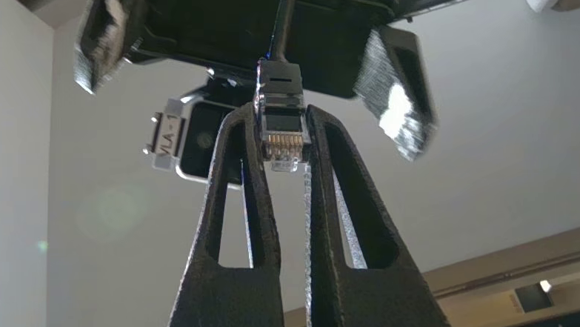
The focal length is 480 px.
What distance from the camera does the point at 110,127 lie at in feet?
7.92

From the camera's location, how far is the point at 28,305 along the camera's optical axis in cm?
213.6

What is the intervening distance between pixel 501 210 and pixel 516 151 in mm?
198

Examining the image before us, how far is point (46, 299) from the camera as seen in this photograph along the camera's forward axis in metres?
2.21

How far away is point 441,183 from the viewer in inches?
65.21

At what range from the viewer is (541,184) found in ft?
5.08

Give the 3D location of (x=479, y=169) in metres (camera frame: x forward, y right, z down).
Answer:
(1.627, 0.613, 0.018)

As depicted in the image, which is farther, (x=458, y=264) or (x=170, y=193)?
(x=170, y=193)

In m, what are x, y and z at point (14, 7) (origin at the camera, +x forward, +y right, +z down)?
(2.560, -1.586, -0.899)

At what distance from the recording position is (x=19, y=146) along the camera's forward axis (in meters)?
2.34

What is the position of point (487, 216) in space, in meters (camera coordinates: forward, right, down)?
(1.574, 0.615, 0.166)

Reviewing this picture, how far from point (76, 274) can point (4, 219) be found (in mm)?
433

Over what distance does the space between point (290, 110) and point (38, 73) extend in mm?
2917

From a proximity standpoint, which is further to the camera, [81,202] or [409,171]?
[81,202]

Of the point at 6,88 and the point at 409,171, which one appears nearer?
the point at 409,171

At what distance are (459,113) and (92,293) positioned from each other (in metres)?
1.70

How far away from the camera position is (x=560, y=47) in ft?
5.45

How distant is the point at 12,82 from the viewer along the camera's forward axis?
7.906 feet

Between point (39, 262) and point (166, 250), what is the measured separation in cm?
74.0

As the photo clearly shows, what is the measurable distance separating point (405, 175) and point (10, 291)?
1792 mm

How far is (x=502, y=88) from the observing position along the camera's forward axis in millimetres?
1686
